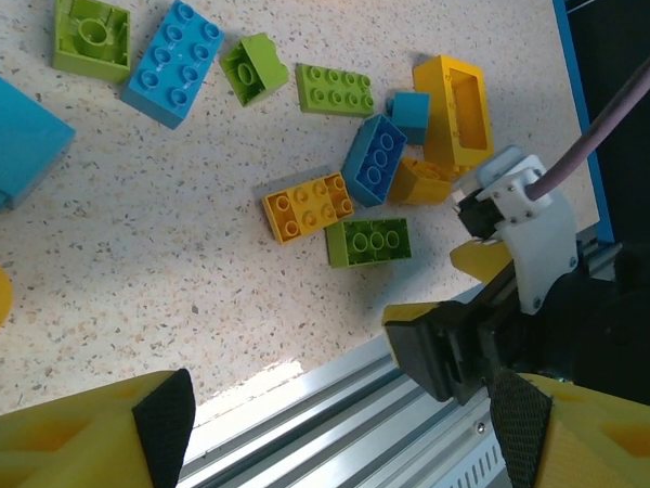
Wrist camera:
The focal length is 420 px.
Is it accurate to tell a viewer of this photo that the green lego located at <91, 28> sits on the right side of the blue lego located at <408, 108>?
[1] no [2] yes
1
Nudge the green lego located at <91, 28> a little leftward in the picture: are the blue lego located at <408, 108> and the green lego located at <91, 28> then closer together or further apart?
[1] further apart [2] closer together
1
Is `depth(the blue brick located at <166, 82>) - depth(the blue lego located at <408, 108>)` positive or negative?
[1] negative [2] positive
1
